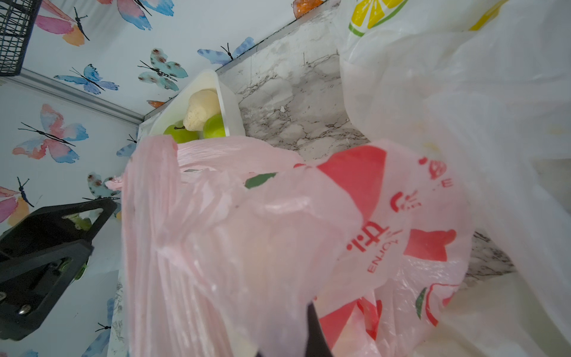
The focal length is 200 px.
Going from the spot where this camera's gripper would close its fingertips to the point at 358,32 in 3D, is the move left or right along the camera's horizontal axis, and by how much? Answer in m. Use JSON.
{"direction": "right", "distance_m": 0.073}

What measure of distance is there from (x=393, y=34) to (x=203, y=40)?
1.353 ft

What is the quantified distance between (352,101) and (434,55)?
3.44 inches

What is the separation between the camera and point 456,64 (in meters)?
0.137

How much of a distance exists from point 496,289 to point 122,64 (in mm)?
767

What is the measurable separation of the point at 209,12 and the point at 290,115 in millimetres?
257

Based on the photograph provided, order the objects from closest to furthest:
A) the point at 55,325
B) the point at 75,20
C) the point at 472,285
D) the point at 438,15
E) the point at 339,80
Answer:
the point at 438,15, the point at 472,285, the point at 339,80, the point at 75,20, the point at 55,325

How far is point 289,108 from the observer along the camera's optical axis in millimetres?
347

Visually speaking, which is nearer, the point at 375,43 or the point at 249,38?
the point at 375,43

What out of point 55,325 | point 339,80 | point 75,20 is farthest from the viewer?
point 55,325

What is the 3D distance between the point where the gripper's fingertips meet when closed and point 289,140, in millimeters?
262

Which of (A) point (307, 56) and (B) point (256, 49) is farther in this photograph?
(B) point (256, 49)

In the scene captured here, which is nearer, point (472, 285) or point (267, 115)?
point (472, 285)

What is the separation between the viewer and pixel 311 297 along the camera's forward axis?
0.079 m

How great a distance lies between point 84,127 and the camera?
23.74 inches

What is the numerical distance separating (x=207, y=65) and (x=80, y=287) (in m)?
0.669

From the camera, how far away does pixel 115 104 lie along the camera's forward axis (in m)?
0.646

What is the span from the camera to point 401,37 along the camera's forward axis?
18.6 centimetres

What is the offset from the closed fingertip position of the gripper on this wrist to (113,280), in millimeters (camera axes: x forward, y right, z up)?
(522, -538, -248)

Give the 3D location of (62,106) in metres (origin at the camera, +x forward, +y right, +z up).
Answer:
(0.568, -0.641, 0.188)

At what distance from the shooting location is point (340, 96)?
299 millimetres

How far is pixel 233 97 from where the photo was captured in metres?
0.404

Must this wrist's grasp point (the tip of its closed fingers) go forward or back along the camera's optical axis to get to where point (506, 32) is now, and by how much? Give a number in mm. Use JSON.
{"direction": "forward", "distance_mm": 30}

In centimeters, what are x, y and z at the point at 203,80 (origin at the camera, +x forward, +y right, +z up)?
(38.5, -16.1, 17.4)

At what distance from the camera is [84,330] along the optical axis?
55.2 centimetres

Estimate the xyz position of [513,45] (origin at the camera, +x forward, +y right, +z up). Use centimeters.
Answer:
(12.2, 13.9, 7.5)

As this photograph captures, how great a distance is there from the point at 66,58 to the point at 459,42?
75.2cm
